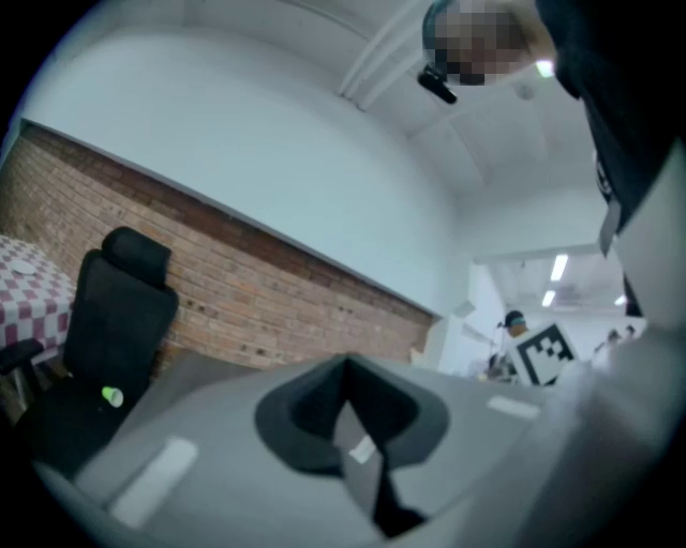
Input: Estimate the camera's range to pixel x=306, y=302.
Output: About 841 mm
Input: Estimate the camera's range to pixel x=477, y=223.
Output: About 1526 mm
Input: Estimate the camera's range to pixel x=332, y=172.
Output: About 826 mm
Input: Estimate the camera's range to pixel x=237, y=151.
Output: About 554 mm
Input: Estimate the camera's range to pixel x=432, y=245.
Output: About 1354 mm
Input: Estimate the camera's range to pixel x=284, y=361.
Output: About 750 mm
